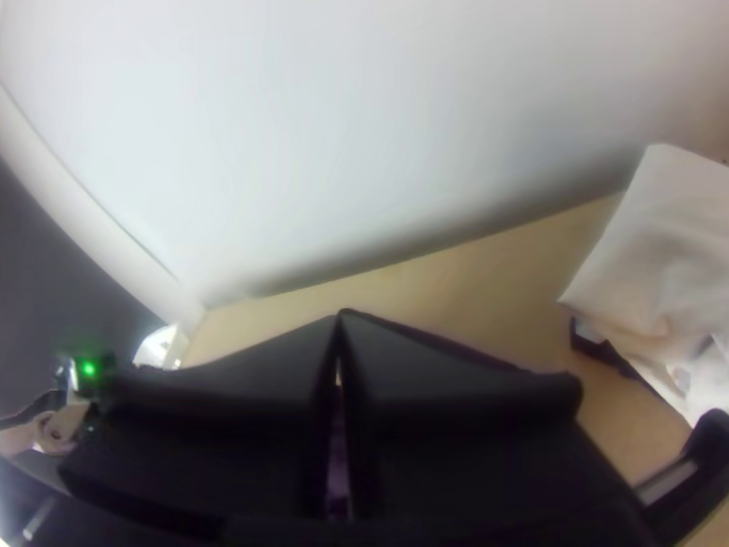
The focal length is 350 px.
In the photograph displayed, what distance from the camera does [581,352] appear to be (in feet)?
1.04

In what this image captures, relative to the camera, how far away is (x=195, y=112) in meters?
0.61

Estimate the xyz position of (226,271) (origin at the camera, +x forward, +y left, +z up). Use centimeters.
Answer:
(107.4, 44.8, -0.2)

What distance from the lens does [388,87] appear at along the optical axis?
1.659ft

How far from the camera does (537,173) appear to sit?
1.875ft

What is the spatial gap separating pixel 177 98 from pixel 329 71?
35.3 cm

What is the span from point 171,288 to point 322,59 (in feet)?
3.91

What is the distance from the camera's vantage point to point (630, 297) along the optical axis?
0.654 feet

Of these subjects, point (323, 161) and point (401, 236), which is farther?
point (401, 236)

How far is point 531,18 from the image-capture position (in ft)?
1.20

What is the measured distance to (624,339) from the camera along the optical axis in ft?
0.69

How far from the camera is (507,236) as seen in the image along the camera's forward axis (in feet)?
1.58

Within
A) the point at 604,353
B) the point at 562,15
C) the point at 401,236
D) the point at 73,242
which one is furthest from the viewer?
the point at 73,242

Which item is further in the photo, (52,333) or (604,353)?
(52,333)

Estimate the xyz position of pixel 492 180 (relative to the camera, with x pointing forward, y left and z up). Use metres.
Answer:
(0.607, -0.243, 0.168)

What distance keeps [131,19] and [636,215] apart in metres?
0.86

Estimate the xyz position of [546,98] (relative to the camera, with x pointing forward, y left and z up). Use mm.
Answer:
(460, -305, 274)

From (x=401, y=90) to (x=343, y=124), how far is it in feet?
0.41

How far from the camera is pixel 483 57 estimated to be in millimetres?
433

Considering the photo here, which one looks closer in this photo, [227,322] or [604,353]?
[604,353]

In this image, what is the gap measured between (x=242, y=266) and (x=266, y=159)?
448 mm

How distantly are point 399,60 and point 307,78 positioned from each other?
0.532ft

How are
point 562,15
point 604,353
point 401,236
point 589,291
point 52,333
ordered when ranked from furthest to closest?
point 52,333 > point 401,236 > point 562,15 > point 604,353 > point 589,291
